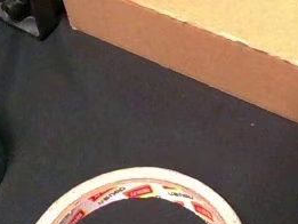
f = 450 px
Looking at point [210, 204] and point [94, 57], what sits nearer the lens is point [210, 204].
Of the pair point [241, 151] and point [111, 14], the one farther out is point [111, 14].
The depth of point [183, 40] is 24 centimeters.
The distance from the camera to point [180, 81] is 26 centimeters.
From where the picture was taken, point [135, 87] is about 26 centimeters away.
The distance of point [183, 40] from point [111, 14] is about 5 centimeters.
